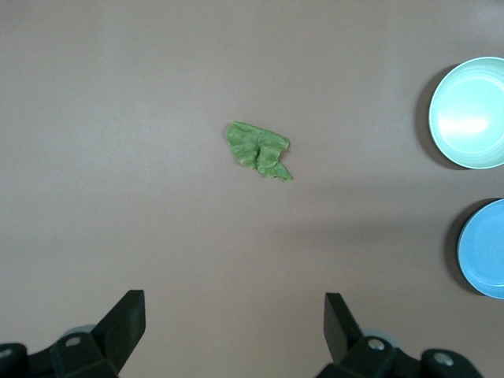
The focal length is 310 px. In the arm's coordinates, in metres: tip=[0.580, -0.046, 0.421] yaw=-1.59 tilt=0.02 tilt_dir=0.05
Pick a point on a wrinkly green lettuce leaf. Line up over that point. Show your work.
Wrinkly green lettuce leaf: at (256, 147)
Spot straight below the gripper: (249, 209)
Gap right in the picture ≈ 0.016 m
Gap up in the picture ≈ 0.117 m
Picture right, in the arm's axes = (cos(yaw), sin(yaw)) = (cos(-1.59), sin(-1.59)) = (-0.019, -1.000)
Picture up, in the arm's axes = (-sin(yaw), cos(yaw)) = (1.000, -0.019)
Move = gap right * picture right + gap up * picture up = 0.016 * (-0.019, -1.000) + 0.117 * (1.000, -0.019) = (0.117, -0.018) m
Target = tip + move = (0.580, -0.046) + (0.117, -0.018) = (0.697, -0.064) m
Distance to move = sqrt(0.117^2 + (-0.018)^2) = 0.118 m
Lined up already (within 0.02 m)? 0.118 >= 0.02, so no
